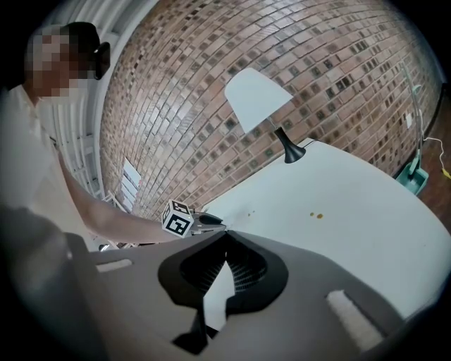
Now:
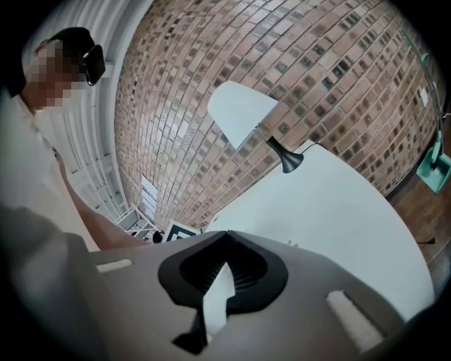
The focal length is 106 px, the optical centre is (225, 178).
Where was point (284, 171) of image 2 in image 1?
[286, 162]
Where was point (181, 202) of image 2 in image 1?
[166, 192]
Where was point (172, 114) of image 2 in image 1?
[175, 93]
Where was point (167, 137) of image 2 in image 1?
[164, 116]
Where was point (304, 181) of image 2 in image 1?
[311, 167]
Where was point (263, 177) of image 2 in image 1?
[261, 168]
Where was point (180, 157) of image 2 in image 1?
[174, 140]
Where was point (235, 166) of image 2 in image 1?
[235, 154]
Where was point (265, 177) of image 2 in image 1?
[263, 168]
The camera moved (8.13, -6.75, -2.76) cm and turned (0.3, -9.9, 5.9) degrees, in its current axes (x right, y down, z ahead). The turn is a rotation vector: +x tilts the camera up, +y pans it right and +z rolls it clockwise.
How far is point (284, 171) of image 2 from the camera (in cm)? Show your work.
In image 1: (286, 162)
Lens distortion: too large to triangulate
Depth by eye ≈ 37.5 cm
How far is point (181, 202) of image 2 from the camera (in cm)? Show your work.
In image 1: (166, 192)
Lens distortion: too large to triangulate
Depth by eye ≈ 99.4 cm
